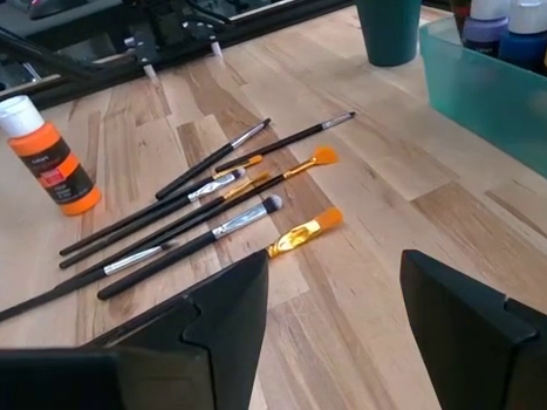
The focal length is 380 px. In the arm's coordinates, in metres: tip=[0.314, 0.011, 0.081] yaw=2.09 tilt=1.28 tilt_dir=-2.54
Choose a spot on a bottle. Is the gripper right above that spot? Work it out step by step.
Bottle: pixel (38, 145)
Where the gripper would land: (382, 404)
Error right in the image ~ -0.223 m
Error up in the image ~ 0.174 m
Image right, in the arm's axes = (cos(yaw), sin(yaw)) = (cos(2.09), sin(2.09)) = (-0.496, 0.868)
Image up, in the arm's axes = (-sin(yaw), cos(yaw)) = (-0.868, -0.496)
Move = error right * image right + error up * image up = -0.223 * (-0.496, 0.868) + 0.174 * (-0.868, -0.496) = (-0.040, -0.280) m
Goal = tip + move = (0.314, 0.011) + (-0.040, -0.280) = (0.274, -0.269) m
Length of the move = sqrt((-0.040)**2 + (-0.280)**2) = 0.283 m
Lined up (within 0.02 m)? 0.283 >= 0.02, so no
